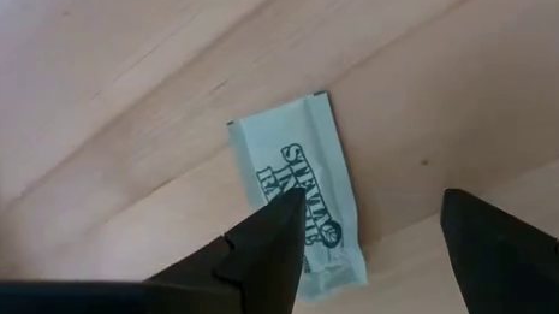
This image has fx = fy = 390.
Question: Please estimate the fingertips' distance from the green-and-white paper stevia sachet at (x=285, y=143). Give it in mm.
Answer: 33 millimeters.

